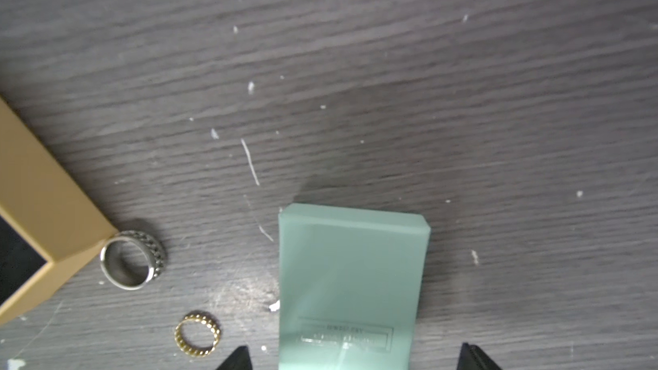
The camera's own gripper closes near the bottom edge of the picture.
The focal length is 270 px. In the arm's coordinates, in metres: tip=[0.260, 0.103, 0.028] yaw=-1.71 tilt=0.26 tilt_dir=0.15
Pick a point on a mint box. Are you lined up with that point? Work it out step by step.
Mint box: at (349, 285)
Going straight down, the gripper lands at: (365, 353)
Gap right in the picture ~ -0.006 m
Gap up in the picture ~ 0.024 m
Picture right, in the arm's axes = (cos(yaw), sin(yaw)) = (cos(-1.71), sin(-1.71)) = (-0.139, -0.990)
Picture up, in the arm's axes = (-sin(yaw), cos(yaw)) = (0.990, -0.139)
Move = gap right * picture right + gap up * picture up = -0.006 * (-0.139, -0.990) + 0.024 * (0.990, -0.139) = (0.025, 0.003) m
Target = tip + move = (0.260, 0.103) + (0.025, 0.003) = (0.285, 0.106) m
Length of the move = sqrt(0.025**2 + 0.003**2) = 0.025 m
Lined up (within 0.02 m)? 0.025 >= 0.02, so no
